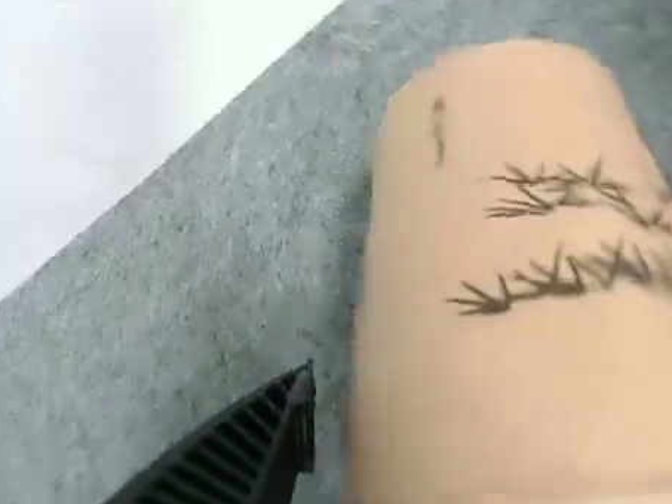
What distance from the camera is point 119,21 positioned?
213mm

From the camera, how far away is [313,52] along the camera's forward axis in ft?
0.73

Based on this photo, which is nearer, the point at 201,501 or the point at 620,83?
the point at 201,501

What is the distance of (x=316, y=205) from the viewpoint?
20.3cm

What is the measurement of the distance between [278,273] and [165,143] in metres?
0.08

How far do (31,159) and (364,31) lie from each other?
0.410ft

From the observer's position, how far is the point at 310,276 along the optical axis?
19.7 cm

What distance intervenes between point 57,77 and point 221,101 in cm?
5.4

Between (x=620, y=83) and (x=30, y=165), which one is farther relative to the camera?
(x=30, y=165)

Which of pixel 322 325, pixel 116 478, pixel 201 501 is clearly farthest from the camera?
pixel 116 478

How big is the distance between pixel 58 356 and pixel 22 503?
5.4cm

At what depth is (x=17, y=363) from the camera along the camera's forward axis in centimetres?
26.9

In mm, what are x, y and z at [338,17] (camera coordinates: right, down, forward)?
(1, -76, 219)

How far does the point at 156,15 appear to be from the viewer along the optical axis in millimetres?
216

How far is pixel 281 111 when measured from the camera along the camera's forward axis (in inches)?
8.78

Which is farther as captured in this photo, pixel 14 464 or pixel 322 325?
pixel 14 464

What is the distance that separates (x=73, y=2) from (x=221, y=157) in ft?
0.21

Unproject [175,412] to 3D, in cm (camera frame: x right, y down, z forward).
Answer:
(-5.1, 5.1, 21.2)

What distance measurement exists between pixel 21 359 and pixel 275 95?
0.15 metres

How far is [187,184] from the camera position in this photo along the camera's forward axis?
0.787 ft

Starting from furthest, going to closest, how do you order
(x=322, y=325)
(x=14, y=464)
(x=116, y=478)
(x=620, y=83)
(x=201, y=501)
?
1. (x=14, y=464)
2. (x=116, y=478)
3. (x=322, y=325)
4. (x=620, y=83)
5. (x=201, y=501)

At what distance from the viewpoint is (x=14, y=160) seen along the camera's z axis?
0.24 metres

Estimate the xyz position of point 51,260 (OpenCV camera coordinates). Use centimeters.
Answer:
(-11.7, 0.3, 27.6)
